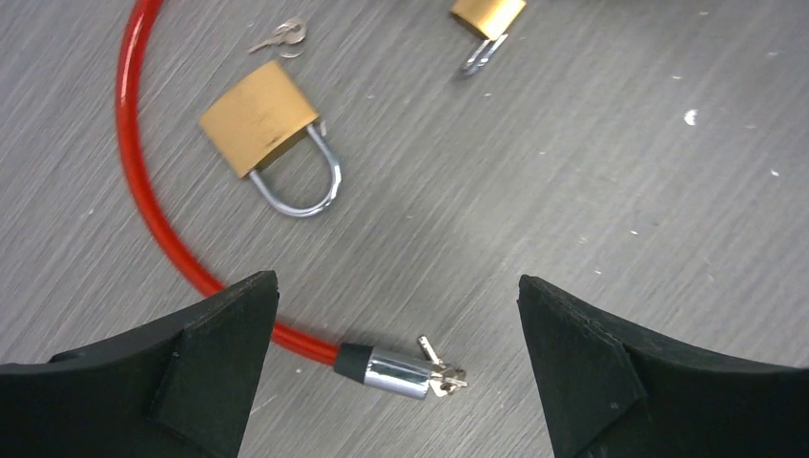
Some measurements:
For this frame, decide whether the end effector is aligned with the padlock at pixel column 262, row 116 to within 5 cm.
No.
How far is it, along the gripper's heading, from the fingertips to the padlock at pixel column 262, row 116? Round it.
Approx. 0.15 m.
